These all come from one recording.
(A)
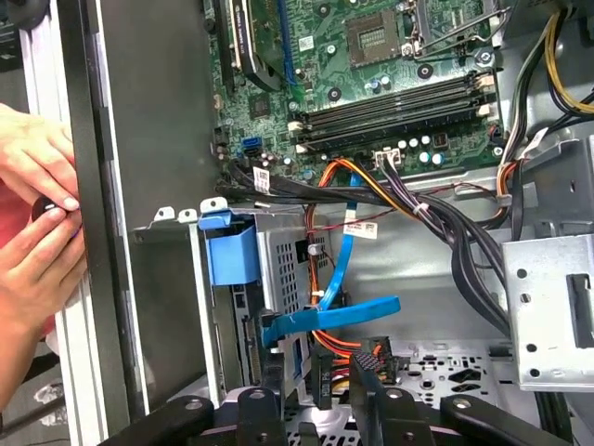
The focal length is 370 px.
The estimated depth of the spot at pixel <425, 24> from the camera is 28.9 cm.
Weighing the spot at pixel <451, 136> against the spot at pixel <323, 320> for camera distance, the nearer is the spot at pixel <323, 320>.
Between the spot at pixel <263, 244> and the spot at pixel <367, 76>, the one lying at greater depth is the spot at pixel <367, 76>.
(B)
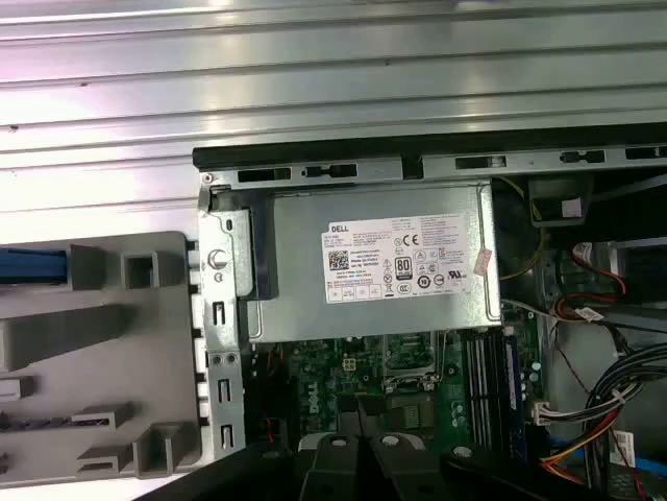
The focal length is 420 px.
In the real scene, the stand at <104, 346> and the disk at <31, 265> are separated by 10.2 cm, point to point.
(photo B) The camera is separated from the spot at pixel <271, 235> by 21.7 cm.
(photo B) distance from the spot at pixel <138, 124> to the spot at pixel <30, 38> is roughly 13.1 cm
